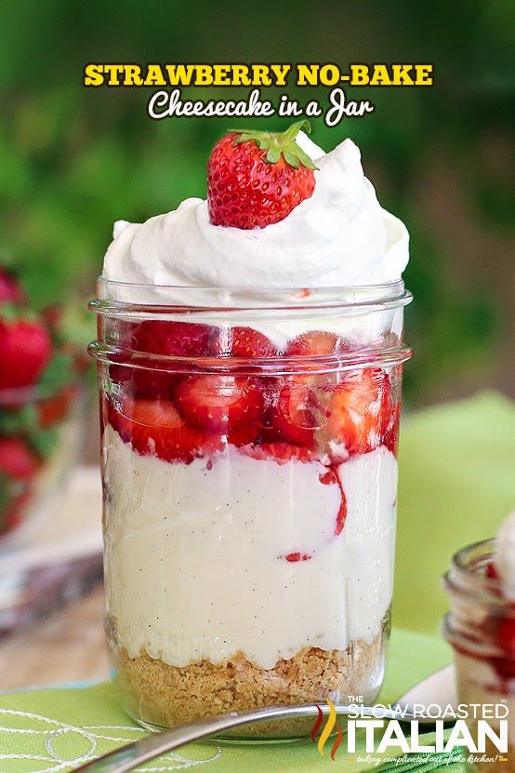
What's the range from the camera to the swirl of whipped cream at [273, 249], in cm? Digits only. 42.6
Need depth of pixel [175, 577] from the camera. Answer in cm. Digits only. 43.9
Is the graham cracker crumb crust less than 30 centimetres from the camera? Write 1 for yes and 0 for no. 0
